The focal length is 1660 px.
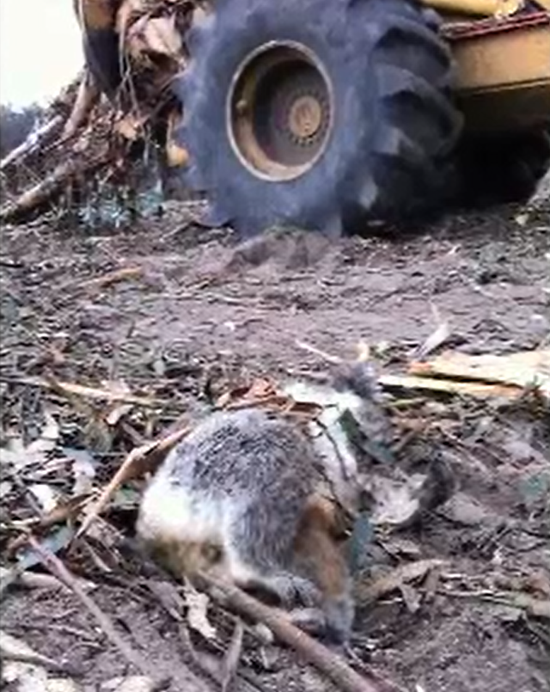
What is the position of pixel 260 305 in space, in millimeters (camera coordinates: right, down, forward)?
(-25, -72, 2951)

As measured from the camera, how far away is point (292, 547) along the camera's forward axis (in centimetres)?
150

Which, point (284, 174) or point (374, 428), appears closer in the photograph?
point (374, 428)

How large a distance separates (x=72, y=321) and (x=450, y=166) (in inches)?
70.9

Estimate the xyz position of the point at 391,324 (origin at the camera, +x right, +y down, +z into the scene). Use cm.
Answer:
(19, -4, 277)

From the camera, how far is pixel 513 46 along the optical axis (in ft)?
12.0

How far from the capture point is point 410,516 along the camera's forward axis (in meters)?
1.79

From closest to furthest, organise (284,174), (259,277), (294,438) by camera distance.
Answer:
(294,438), (259,277), (284,174)

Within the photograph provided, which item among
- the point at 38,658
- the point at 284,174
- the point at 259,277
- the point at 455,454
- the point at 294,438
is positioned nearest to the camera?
the point at 38,658

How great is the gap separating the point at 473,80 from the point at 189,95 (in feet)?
2.50

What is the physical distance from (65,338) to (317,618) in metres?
0.80

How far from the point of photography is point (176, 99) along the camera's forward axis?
177 inches

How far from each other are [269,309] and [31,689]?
168cm

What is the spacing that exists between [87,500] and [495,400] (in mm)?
826

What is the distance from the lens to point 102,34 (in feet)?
14.9

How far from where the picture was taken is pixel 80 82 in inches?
171

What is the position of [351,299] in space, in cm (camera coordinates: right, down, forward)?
(14, -9, 304)

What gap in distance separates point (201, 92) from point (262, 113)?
0.16 metres

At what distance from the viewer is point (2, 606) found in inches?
53.7

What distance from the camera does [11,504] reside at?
4.90ft

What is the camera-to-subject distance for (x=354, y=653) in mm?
1462

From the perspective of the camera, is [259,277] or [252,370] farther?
[259,277]
